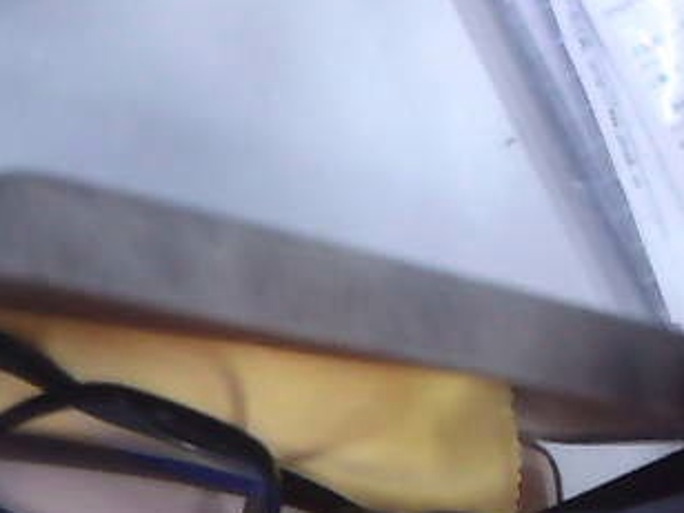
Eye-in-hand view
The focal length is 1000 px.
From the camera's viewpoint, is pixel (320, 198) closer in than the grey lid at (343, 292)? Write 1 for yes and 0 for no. 0
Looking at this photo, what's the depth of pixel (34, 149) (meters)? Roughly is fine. 0.21m.
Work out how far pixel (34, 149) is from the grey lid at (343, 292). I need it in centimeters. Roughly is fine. 10cm.
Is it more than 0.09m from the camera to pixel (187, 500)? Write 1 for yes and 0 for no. 1
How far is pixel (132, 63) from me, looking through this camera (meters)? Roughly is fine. 0.23m.
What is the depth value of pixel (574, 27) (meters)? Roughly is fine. 0.29m.
